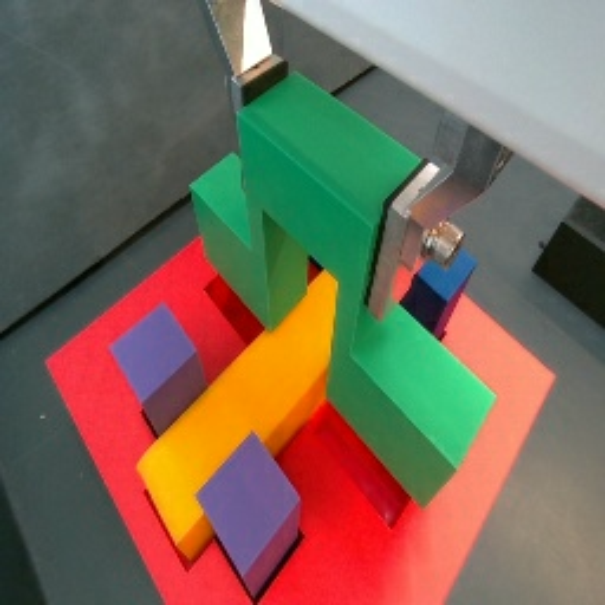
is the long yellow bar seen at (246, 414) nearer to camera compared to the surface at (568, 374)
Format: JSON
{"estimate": true}
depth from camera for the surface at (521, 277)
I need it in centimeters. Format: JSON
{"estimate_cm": 33.9}
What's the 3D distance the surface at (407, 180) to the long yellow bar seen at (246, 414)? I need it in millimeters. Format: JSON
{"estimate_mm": 116}
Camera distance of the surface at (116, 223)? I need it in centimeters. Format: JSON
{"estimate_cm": 33.3}
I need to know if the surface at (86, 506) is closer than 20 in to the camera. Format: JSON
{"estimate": true}
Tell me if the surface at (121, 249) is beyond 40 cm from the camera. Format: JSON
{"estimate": false}
